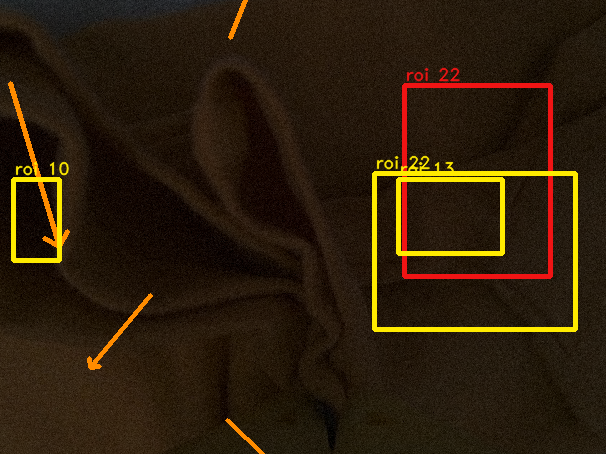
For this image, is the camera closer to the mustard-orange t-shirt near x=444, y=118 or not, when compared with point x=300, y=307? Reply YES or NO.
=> NO
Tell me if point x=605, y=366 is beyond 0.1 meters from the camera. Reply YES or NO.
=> YES
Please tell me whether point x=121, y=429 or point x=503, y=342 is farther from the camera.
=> point x=503, y=342
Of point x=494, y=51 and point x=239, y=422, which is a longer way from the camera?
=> point x=494, y=51
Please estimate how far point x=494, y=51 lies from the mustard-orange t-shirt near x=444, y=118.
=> 0.024 meters
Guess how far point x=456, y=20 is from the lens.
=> 0.143 meters
